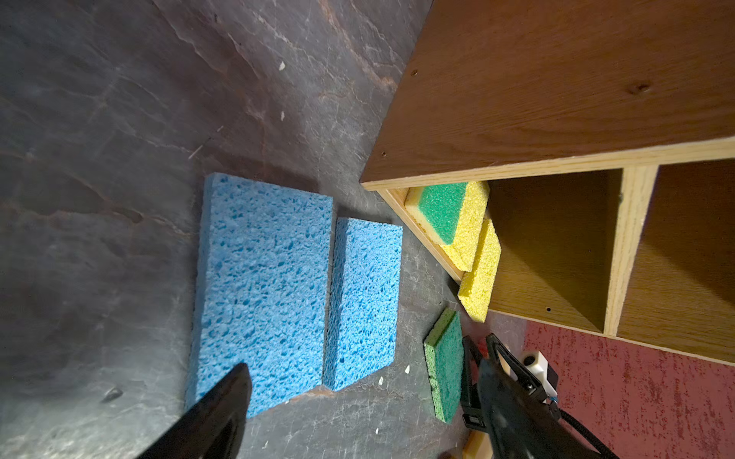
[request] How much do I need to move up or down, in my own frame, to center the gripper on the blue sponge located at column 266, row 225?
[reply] Roughly 2.4 cm up.
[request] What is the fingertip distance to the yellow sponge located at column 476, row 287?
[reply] 28.3 cm in a straight line.
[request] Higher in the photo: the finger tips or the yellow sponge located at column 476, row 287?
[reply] The yellow sponge located at column 476, row 287 is higher in the photo.
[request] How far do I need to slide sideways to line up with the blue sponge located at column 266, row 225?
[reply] Something like 5.3 cm to the left.
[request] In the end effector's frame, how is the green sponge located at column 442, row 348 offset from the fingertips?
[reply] The TCP reaches the green sponge located at column 442, row 348 after a tool-frame translation of 9.8 cm to the right, 17.6 cm down and 15.8 cm forward.
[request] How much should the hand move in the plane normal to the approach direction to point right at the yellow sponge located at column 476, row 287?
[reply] Shift 14.8 cm to the right and 12.7 cm down.
